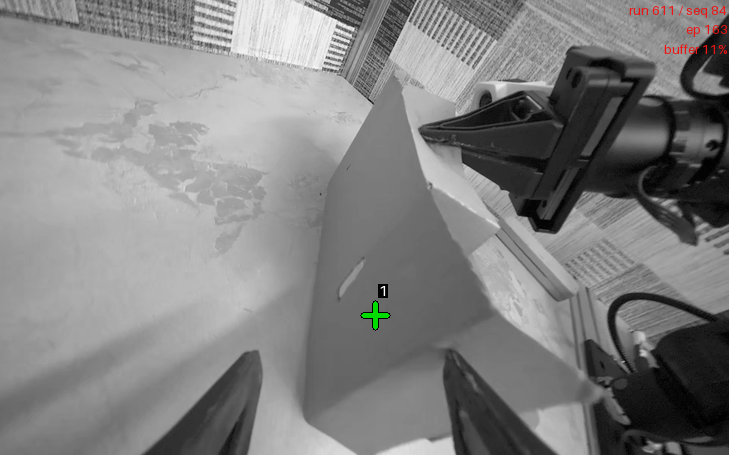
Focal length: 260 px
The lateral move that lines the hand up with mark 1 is 1.4 cm to the right.
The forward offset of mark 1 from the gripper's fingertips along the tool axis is 3.4 cm.
